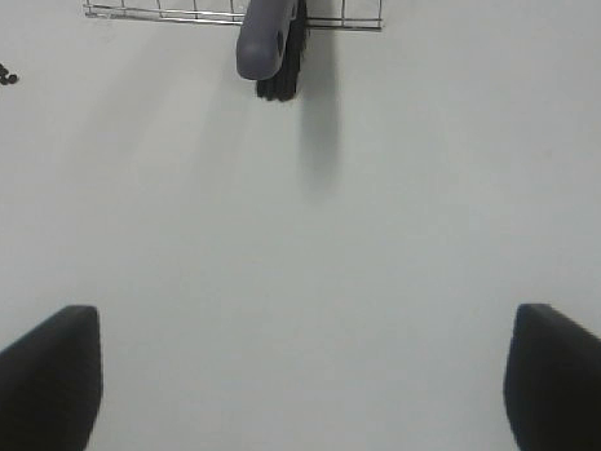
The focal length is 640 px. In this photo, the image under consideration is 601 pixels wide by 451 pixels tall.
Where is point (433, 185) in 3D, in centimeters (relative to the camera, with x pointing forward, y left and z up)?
(48.9, -10.1, 3.0)

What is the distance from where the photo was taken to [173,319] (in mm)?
418

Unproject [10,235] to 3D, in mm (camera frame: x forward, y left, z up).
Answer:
(463, 204, -7)

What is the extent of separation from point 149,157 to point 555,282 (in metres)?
0.313

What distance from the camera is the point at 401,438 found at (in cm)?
36.9

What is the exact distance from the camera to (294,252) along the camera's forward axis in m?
0.449

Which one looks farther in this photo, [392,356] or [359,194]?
[359,194]

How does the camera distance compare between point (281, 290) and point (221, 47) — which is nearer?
point (281, 290)

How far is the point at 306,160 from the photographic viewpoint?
0.508 metres

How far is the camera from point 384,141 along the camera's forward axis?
521 millimetres

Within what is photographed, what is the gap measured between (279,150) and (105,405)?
0.231m

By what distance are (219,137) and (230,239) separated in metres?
0.108

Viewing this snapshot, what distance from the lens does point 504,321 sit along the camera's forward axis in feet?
1.358

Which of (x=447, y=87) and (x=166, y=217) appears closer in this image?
(x=166, y=217)

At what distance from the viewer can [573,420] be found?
9.9 cm

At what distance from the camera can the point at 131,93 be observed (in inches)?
22.22

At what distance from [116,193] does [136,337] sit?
0.127m

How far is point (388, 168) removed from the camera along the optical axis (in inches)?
19.70

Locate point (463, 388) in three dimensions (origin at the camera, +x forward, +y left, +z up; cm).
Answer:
(38.6, -9.5, -9.5)

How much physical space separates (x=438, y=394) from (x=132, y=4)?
1.628 feet

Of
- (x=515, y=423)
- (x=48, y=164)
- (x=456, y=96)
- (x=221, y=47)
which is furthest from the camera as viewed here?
(x=221, y=47)

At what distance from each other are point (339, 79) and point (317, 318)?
248mm

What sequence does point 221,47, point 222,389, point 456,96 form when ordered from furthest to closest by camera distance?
point 221,47 → point 456,96 → point 222,389
